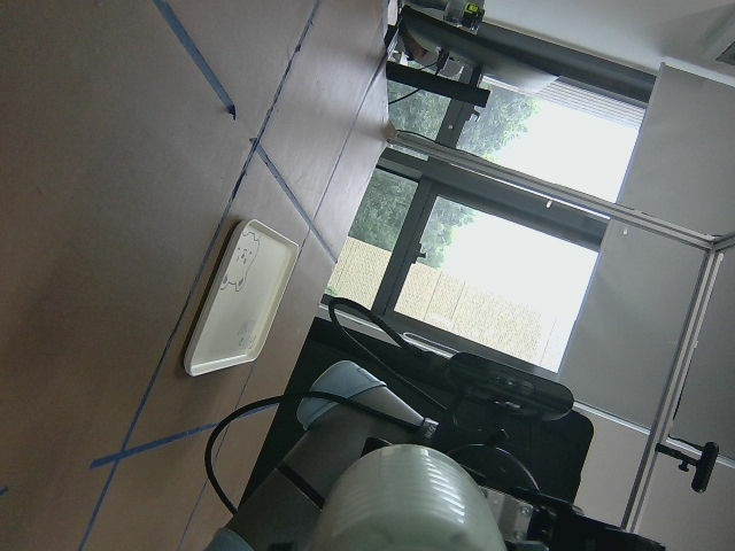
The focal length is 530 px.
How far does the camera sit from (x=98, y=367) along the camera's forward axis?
0.500 m

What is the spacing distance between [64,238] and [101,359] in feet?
0.496

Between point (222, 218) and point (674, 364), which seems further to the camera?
point (674, 364)

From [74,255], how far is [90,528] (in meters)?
0.367

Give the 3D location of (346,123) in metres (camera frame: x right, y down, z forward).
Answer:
(-0.042, -0.299, 1.027)

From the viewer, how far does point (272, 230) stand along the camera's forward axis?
79.9cm

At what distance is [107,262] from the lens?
45.6cm

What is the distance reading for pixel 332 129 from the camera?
0.955 meters

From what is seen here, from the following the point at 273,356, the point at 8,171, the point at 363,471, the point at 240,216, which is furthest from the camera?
the point at 273,356

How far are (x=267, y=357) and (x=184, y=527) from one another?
0.337 metres

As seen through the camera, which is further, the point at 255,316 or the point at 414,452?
the point at 255,316

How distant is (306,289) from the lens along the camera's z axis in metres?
1.194

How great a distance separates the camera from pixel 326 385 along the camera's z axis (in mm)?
483

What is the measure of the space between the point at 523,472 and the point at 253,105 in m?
0.478

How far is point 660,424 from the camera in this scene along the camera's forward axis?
1288 mm

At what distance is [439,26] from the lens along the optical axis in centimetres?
108.9

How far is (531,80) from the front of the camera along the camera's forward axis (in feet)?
3.635

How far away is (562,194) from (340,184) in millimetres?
571

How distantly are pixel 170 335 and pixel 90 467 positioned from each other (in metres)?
0.159

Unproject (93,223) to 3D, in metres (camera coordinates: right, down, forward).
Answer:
(-0.215, -0.044, 0.419)

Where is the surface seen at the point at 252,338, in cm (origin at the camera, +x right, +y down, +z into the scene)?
(-20.3, 10.4, 93.6)

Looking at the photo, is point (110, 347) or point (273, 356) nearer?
point (110, 347)

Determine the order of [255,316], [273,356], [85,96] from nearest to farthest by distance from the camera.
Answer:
[85,96], [255,316], [273,356]
